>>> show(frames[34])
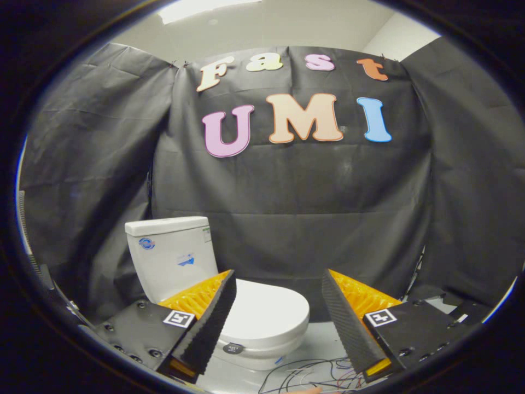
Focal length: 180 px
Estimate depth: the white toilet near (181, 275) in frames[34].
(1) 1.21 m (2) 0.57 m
2
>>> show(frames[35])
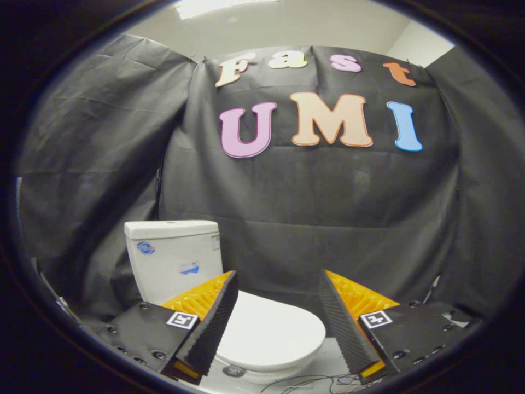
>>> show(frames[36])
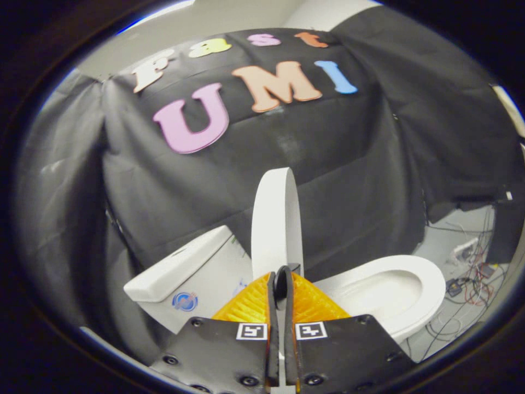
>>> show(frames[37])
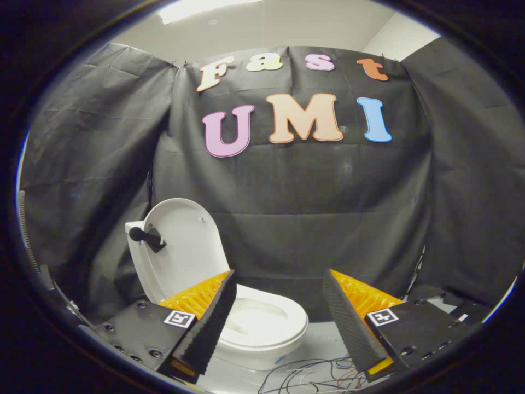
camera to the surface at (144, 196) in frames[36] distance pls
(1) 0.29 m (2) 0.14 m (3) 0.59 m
3
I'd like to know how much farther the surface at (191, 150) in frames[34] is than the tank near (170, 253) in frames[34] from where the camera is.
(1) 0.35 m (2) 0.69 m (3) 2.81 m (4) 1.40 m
1
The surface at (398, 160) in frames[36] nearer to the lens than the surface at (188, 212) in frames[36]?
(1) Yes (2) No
2
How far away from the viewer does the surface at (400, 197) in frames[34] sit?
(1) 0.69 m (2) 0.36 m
1
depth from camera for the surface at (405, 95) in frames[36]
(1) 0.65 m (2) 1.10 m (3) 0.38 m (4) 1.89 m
1
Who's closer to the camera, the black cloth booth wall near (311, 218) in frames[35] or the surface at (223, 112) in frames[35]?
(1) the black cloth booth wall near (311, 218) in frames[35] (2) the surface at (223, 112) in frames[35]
1
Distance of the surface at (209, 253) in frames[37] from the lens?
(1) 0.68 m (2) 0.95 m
1
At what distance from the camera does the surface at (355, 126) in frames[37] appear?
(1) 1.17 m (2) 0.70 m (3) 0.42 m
2
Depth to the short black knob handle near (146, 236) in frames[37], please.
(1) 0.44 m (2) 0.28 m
1
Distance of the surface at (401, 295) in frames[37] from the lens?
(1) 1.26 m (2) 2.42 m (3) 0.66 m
3
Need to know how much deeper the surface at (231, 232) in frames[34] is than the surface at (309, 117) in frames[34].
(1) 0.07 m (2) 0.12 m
2
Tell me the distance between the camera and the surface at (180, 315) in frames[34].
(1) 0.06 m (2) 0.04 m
1
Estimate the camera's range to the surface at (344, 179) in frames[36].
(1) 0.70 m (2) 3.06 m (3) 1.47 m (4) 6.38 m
1
